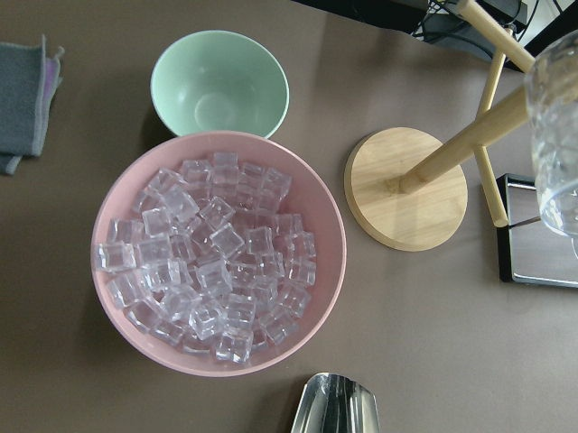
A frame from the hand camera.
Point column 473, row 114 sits 0.551 meters from the camera.
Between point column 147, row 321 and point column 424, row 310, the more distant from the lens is point column 424, row 310.
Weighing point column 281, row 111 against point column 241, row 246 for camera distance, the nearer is point column 241, row 246.
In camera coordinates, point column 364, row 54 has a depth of 0.543 meters.
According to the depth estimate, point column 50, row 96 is 0.433 meters from the camera.
